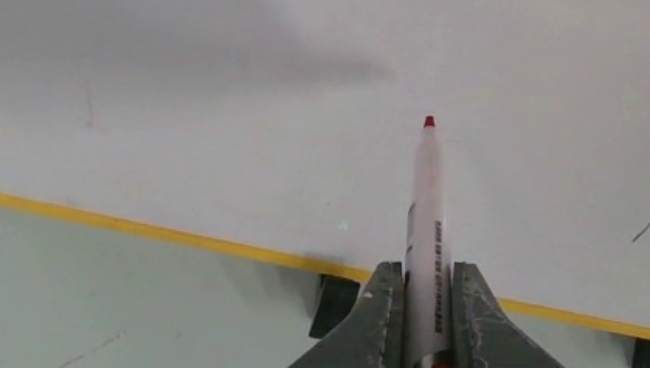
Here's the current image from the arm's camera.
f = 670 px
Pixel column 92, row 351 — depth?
0.275 meters.
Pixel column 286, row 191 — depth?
0.238 meters.
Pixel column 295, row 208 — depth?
0.243 meters.
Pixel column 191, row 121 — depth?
0.223 meters.
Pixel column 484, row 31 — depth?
0.187 meters.
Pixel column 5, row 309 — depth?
0.273 meters.
